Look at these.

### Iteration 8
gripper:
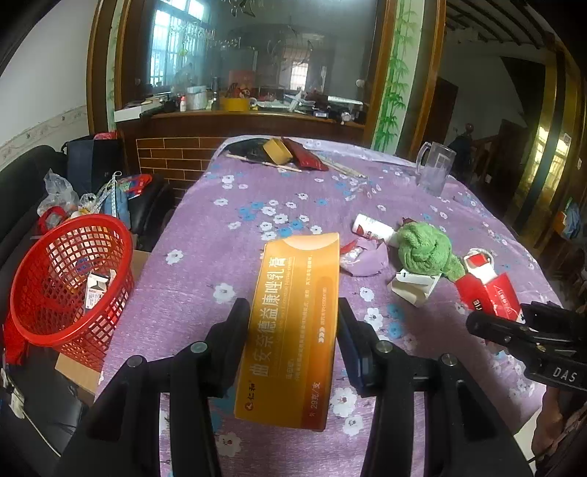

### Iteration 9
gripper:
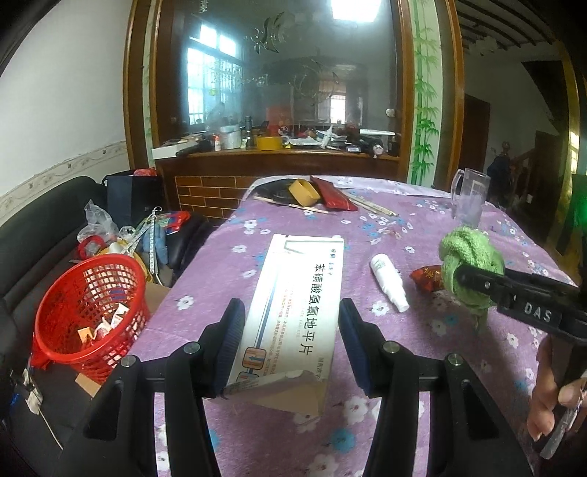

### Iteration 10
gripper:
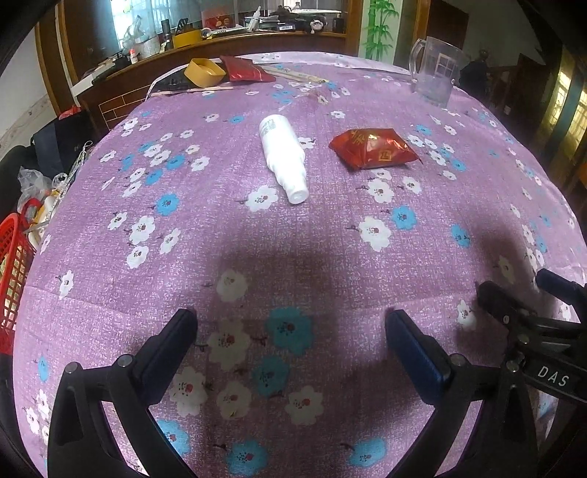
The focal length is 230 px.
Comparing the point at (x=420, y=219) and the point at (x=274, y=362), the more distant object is the point at (x=420, y=219).
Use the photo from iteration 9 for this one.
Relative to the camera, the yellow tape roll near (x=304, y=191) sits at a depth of 499 millimetres.
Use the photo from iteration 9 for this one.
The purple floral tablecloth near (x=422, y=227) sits 450 millimetres from the camera.
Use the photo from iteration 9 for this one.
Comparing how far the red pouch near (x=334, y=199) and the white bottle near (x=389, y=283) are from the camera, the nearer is the white bottle.
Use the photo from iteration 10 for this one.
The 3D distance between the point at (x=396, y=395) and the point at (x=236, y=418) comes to 82 millimetres.
